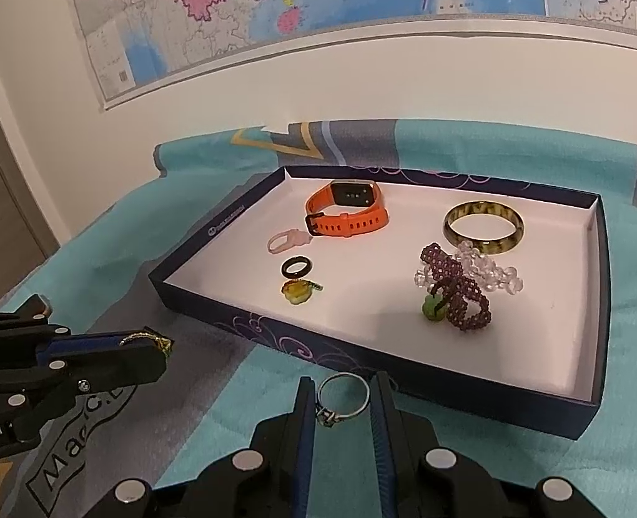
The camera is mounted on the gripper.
between the surface at (110, 377) and the surface at (384, 329) which is further from camera
a: the surface at (384, 329)
b: the surface at (110, 377)
a: the surface at (384, 329)
Need to know how much deeper the surface at (462, 346) is than the surface at (602, 418).
a: 6.0 centimetres
b: 1.4 centimetres
c: 2.9 centimetres
d: 0.7 centimetres
a: 6.0 centimetres
Looking at this photo, is the surface at (522, 400) or the surface at (57, 318) farther from where the picture was taken?
a: the surface at (57, 318)
b: the surface at (522, 400)
a: the surface at (57, 318)
How far back from the lens is the surface at (423, 15)?
a: 44.5 centimetres
b: 31.3 centimetres
b: 31.3 centimetres
Let me check the distance from the surface at (602, 418) to the surface at (57, 318).
a: 30.8 centimetres
b: 44.6 centimetres
c: 64.5 centimetres
b: 44.6 centimetres
Estimate the true distance between the surface at (423, 15) and the surface at (462, 346).
a: 20.1 centimetres
b: 49.0 centimetres
c: 31.4 centimetres
c: 31.4 centimetres
